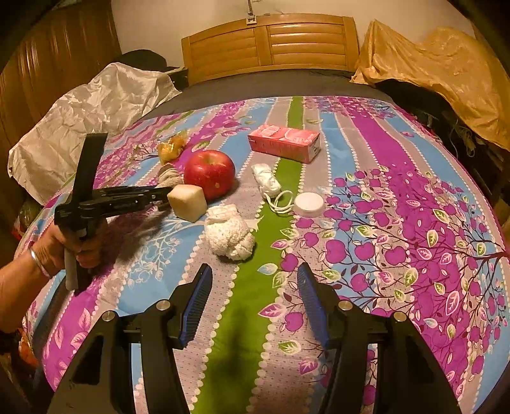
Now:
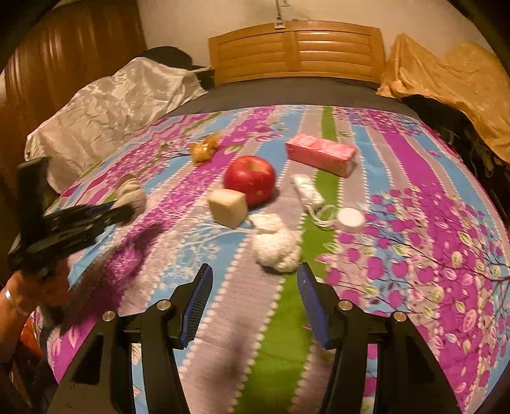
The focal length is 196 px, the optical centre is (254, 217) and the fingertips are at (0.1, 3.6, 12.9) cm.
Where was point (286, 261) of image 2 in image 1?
[237, 248]
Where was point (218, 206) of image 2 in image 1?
[176, 201]
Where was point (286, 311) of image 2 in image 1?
[242, 299]
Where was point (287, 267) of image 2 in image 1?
[239, 254]
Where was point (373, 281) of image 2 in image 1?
[333, 265]
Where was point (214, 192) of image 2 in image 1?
[174, 189]
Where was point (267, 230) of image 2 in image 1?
[218, 220]
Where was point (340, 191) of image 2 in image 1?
[302, 177]
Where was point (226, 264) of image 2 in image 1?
[185, 256]
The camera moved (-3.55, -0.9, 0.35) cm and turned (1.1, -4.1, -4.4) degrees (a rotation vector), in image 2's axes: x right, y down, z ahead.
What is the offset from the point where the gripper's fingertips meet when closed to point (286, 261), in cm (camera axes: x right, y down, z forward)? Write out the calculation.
Same point in image 1: (237, 248)
Lens distortion: small
With the camera's turn undone = (237, 248) rotated by (-1.1, 4.1, 4.4) degrees = (249, 251)
Shift in x = 249 - 286 = -37 px
Pixels from centre = 249 - 254 = -5 px
Depth = (focal length * move right - pixels from centre * move ahead) / shift = (196 * (-3.55) - (-5) * 0.35) / (-37) = (-695.8 - (-1.75)) / (-37) = -694.05 / (-37) = 18.8 cm
Right of the camera ≈ 3.2 cm
Down from the camera ≈ 4.4 cm
Offset = (right, down, depth) - fingertips = (3.2, 4.4, 18.8) - (0.1, 3.6, 12.9) = (3.1, 0.8, 5.9) cm
If I closed now, would that point be between the fingertips? no
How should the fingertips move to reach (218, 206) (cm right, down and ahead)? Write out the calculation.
Same point in image 1: (176, 201)
Lens distortion: too large to triangulate
Depth ≈ 24.0 cm
Right of the camera = (x - centre x) * depth / focal length = (218 - 254) * 24.0 / 196 = -4.4 cm
Down from the camera = (y - centre y) * depth / focal length = (206 - 217) * 24.0 / 196 = -1.3 cm
Offset = (right, down, depth) - fingertips = (-4.4, -1.3, 24.0) - (0.1, 3.6, 12.9) = (-4.5, -4.9, 11.1) cm
If I closed now, would that point be between the fingertips? no
